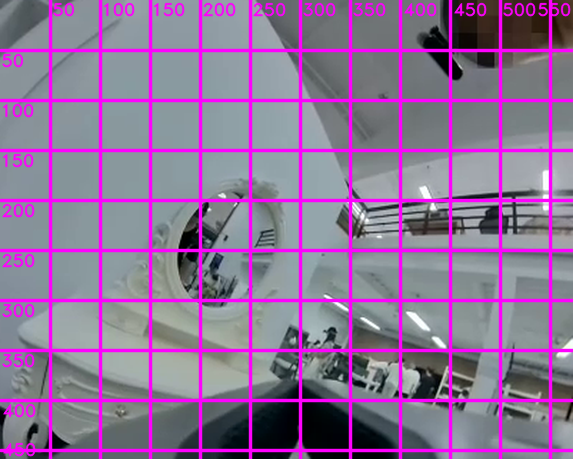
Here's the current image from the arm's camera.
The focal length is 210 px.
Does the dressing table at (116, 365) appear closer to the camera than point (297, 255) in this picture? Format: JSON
{"result": true}
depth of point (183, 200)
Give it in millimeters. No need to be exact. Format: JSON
{"result_mm": 849}
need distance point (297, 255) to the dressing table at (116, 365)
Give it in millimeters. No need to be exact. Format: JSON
{"result_mm": 929}
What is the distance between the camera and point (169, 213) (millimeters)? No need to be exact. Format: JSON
{"result_mm": 813}
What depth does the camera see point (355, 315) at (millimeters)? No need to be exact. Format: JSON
{"result_mm": 4955}
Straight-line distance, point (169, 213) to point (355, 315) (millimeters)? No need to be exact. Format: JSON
{"result_mm": 5174}
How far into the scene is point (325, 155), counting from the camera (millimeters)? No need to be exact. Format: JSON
{"result_mm": 1357}
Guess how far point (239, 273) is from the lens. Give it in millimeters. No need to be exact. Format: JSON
{"result_mm": 1013}
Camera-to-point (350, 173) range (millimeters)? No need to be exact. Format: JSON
{"result_mm": 4628}
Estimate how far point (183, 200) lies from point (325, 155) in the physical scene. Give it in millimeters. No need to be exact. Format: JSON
{"result_mm": 897}
